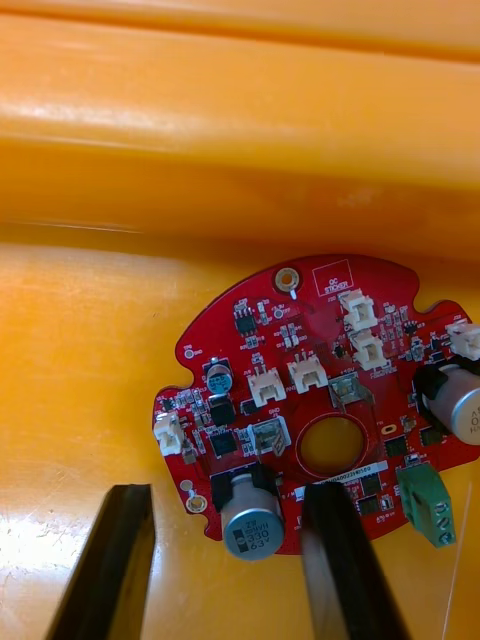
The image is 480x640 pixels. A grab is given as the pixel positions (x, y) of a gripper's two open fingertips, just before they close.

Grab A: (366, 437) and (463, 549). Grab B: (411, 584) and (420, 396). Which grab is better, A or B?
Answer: A

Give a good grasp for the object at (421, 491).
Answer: [[366, 500], [468, 491]]

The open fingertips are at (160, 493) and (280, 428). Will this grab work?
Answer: No

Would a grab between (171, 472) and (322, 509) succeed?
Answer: Yes

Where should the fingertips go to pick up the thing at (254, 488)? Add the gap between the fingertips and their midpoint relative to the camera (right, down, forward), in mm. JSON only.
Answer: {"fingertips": [[177, 515], [315, 488]], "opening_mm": 39, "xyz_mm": [5, 53, 109]}

